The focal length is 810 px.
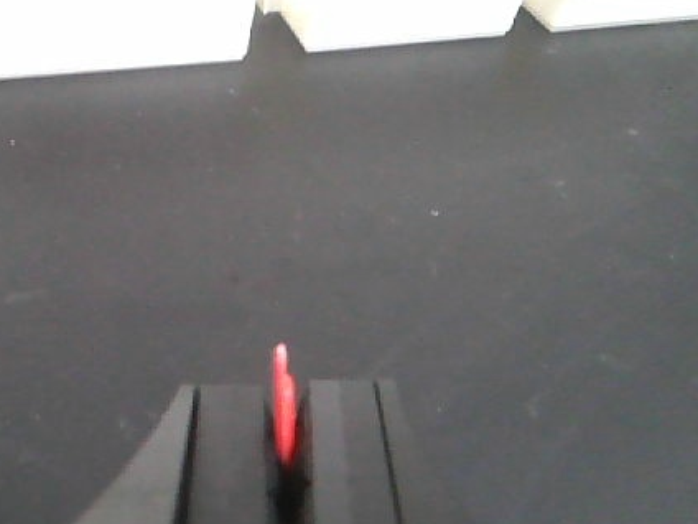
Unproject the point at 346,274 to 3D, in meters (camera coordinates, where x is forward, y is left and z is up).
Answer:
(0.326, 0.001, -0.005)

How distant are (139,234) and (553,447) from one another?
0.174m

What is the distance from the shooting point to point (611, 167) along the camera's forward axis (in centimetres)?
40.9

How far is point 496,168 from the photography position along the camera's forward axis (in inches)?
15.58

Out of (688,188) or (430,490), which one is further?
(688,188)

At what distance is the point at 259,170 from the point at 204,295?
0.084m

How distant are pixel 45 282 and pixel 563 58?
331 millimetres

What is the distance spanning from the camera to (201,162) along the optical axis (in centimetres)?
36.5

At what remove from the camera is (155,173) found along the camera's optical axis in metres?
0.353

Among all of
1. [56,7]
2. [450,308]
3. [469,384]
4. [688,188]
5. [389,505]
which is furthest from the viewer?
[688,188]

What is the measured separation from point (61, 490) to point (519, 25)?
395 millimetres

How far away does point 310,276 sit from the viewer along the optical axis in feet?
1.055

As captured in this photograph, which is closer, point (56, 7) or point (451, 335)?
point (451, 335)

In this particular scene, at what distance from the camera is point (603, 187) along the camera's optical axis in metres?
0.396

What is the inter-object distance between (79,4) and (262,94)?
102 mm

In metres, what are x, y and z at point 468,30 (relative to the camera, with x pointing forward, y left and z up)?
(0.470, -0.068, 0.133)

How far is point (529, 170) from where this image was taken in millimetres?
398

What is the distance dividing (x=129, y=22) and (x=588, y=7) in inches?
10.84

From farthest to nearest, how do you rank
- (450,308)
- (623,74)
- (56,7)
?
(623,74) → (56,7) → (450,308)

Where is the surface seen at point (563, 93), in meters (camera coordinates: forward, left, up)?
(0.458, -0.118, 0.094)

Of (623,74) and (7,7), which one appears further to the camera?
(623,74)

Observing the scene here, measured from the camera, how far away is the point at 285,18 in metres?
0.437

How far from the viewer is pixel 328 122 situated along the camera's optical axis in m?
0.404
